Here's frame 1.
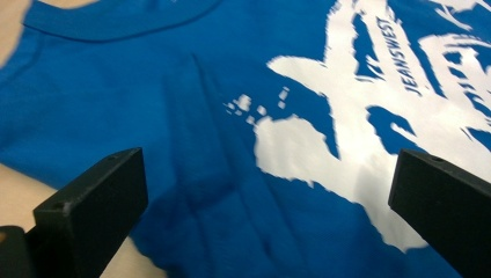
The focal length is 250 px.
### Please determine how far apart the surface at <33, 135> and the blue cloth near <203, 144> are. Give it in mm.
I'd say 83 mm.

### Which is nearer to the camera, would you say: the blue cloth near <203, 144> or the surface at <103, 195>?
Should be the surface at <103, 195>.

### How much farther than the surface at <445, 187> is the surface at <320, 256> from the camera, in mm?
by 28 mm

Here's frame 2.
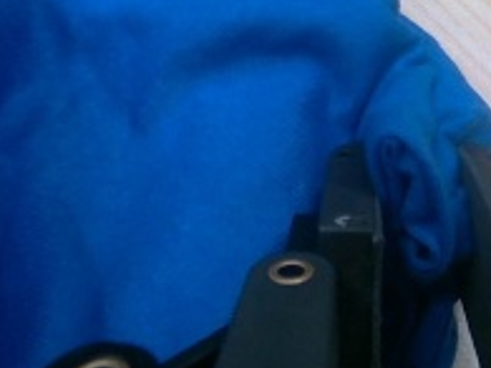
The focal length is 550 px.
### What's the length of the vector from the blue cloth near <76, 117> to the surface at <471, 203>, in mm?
That's roughly 77 mm.

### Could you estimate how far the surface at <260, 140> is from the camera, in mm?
Somewhere near 103 mm.

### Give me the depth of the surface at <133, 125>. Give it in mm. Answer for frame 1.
That's 119 mm.

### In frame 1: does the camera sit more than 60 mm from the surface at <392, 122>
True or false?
True.

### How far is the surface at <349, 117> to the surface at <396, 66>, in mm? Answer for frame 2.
They're about 13 mm apart.

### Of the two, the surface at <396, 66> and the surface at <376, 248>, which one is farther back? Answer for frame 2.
The surface at <396, 66> sits farther back.

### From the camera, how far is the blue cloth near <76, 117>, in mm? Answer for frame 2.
114 mm from the camera.

